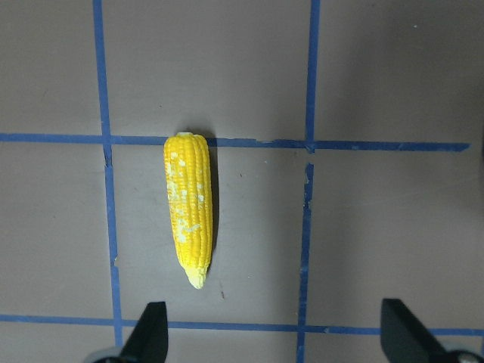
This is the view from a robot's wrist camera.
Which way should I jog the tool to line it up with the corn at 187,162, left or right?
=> Left.
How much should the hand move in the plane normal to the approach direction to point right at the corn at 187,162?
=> Left: 7.3 cm and up: 5.5 cm.
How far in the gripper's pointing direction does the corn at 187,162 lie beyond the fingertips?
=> Roughly 21.2 cm.
